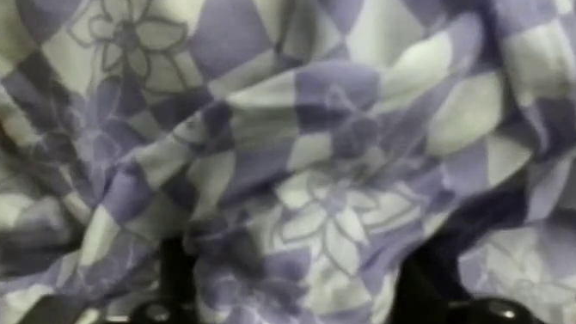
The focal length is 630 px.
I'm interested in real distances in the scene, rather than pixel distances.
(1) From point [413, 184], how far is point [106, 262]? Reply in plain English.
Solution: It comes to 6.8 cm.
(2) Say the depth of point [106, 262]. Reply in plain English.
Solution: It's about 13.7 cm away.
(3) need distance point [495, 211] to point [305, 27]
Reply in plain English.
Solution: Close to 5.8 cm.
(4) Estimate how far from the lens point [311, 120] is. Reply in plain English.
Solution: 11.9 cm from the camera.
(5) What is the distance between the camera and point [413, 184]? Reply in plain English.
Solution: Around 13.2 cm.
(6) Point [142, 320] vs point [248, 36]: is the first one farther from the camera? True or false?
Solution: False
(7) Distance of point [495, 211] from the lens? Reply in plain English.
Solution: Maybe 14.3 cm.
